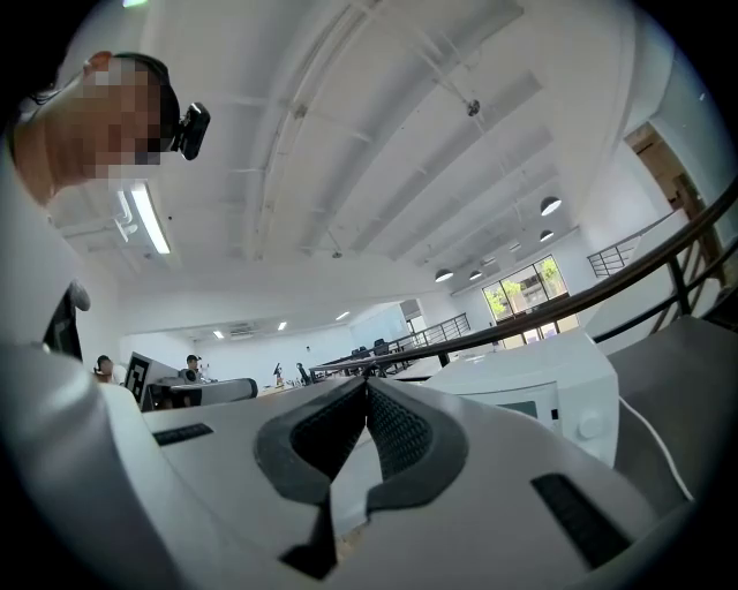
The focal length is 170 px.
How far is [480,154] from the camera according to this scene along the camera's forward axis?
267.6 cm

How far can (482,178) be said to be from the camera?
332.9cm

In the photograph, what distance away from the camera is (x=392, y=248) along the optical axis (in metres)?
5.530

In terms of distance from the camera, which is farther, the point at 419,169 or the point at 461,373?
the point at 419,169

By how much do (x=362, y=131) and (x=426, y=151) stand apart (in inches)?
51.62

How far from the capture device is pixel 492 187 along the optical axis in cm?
347.2

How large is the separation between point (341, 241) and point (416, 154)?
2.699m

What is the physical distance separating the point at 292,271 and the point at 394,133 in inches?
134.91

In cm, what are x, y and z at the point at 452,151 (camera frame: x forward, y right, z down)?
(255.2, 159.2, -267.8)

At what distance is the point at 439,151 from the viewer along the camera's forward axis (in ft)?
8.470

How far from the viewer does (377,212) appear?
386.0 centimetres

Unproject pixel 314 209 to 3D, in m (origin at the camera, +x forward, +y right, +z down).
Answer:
(3.080, -1.037, -1.622)

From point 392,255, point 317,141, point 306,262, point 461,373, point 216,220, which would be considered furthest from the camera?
point 392,255

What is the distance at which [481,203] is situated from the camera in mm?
4033

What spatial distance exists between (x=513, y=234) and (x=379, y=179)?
18.347ft

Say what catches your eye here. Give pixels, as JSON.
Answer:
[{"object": "microwave", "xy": [542, 386]}]

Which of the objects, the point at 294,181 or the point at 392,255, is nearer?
the point at 294,181

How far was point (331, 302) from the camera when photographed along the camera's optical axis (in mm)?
4199
